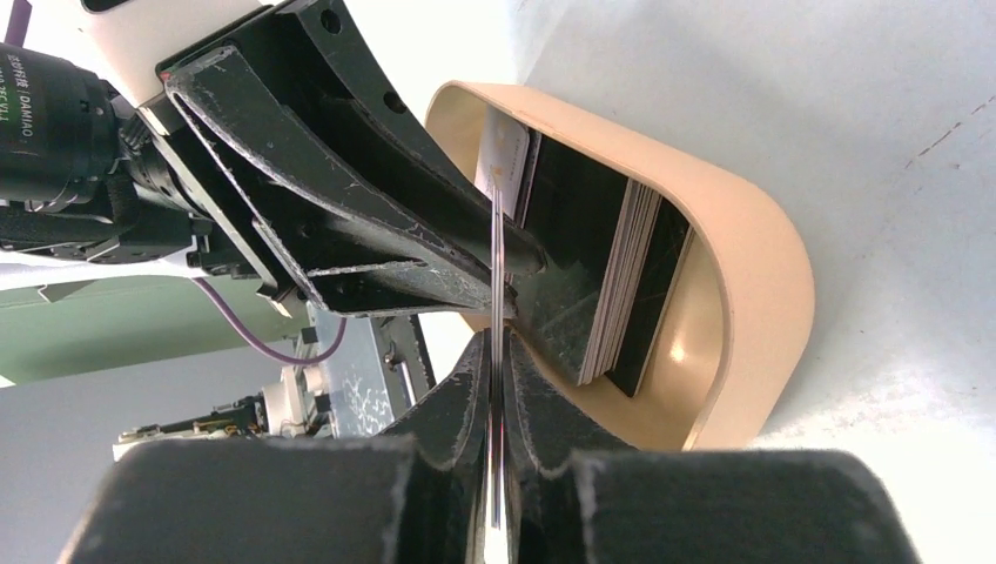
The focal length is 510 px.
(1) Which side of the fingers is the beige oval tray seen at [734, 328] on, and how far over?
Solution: right 2.1 in
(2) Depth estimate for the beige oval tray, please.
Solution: approximately 4.4 in
